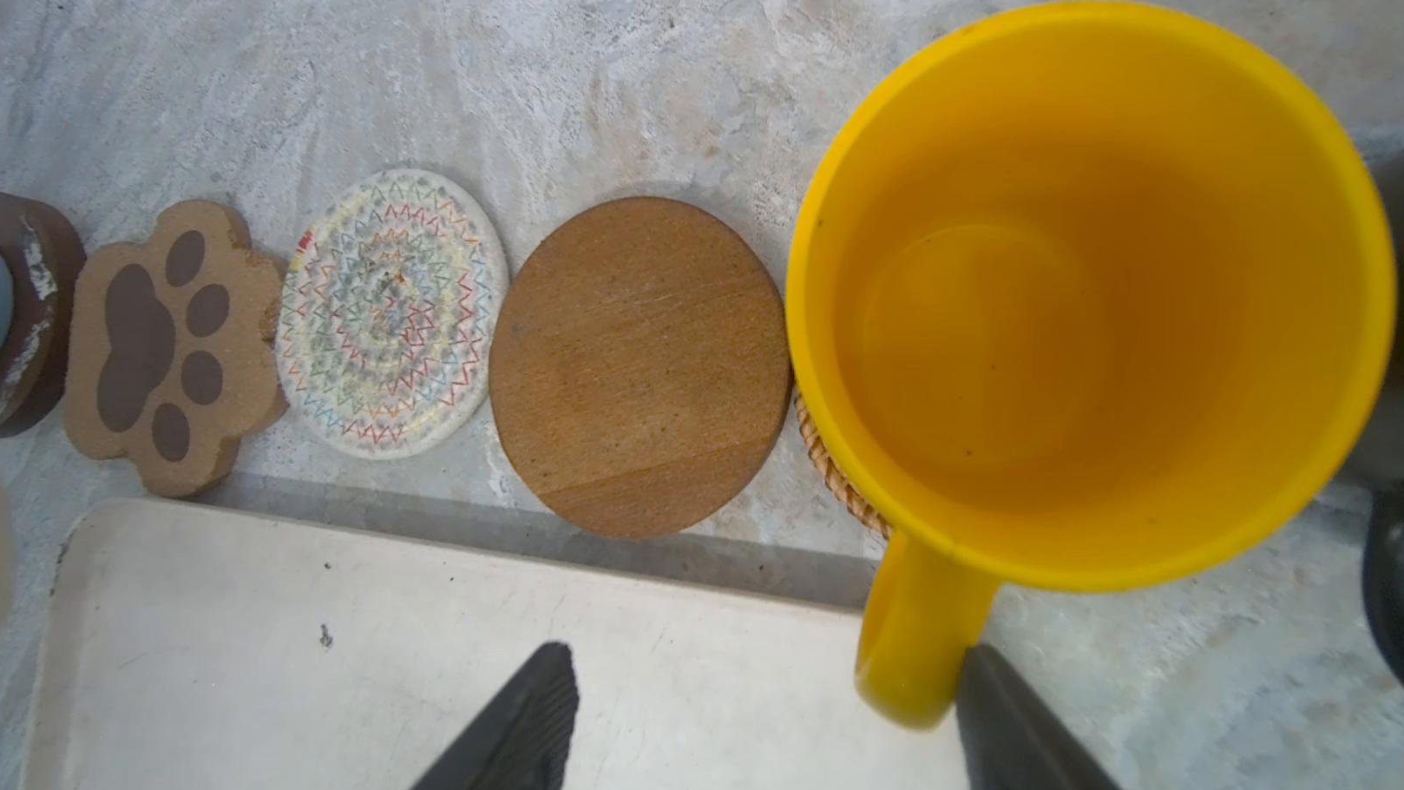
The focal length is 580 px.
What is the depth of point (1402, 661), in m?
0.129
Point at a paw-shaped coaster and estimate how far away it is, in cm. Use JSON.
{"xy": [175, 389], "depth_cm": 24.7}
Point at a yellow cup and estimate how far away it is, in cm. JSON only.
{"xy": [1089, 284], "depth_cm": 15.5}
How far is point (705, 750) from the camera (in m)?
0.190
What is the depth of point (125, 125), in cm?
27.7
